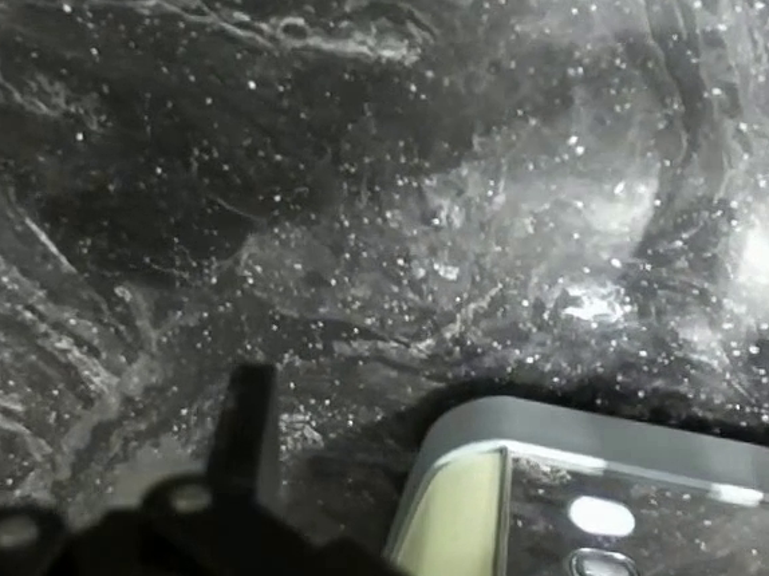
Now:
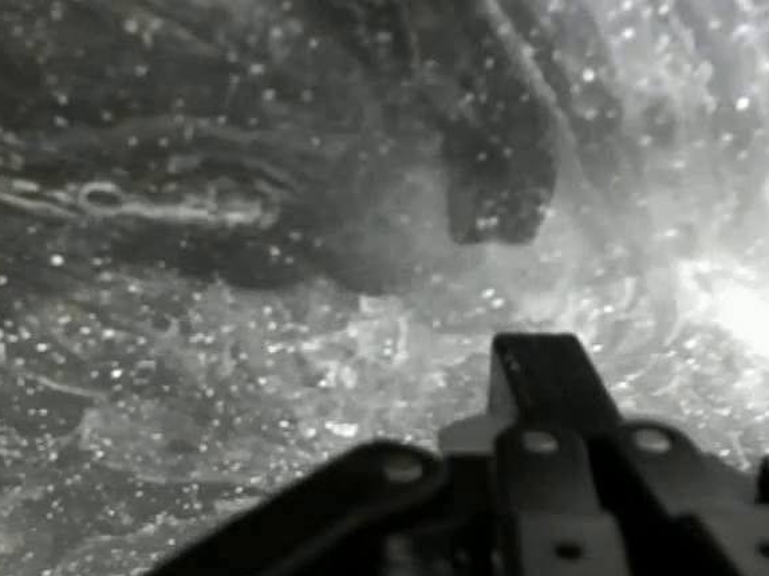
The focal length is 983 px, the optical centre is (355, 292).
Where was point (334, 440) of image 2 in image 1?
[439, 282]
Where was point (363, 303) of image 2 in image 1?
[475, 142]
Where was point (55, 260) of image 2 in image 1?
[250, 85]
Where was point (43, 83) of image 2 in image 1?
out of view
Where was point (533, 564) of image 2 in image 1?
on the gripper
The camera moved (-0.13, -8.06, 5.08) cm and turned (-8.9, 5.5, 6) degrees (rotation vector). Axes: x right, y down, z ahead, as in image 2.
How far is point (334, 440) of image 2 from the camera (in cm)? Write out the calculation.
In image 1: (439, 282)
Lens distortion: small
Corrected for the turn = (439, 282) rotated by (8.9, -5.5, -6) degrees = (335, 124)
Shift in y = 124 − 440 = -316 px
Pixels from centre = 124 − 292 = -168 px
Depth = (focal length × move down − pixels from centre × move ahead) ÷ shift = (983 × (-8.06) − (-168) × 5.08) ÷ (-316) = (-7922.98 − (-853.44)) ÷ (-316) = -7069.54 ÷ (-316) = 22.4 cm
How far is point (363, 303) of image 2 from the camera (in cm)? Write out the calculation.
In image 1: (475, 142)
Lens distortion: small
Corrected for the turn = (475, 142) rotated by (8.9, -5.5, -6) degrees = (358, -25)
Shift in y = -25 − 303 = -328 px
Pixels from centre = -25 − 292 = -317 px
Depth = (focal length × move down − pixels from centre × move ahead) ÷ shift = (983 × (-8.06) − (-317) × 5.08) ÷ (-328) = (-7922.98 − (-1610.36)) ÷ (-328) = -6312.62 ÷ (-328) = 19.2 cm
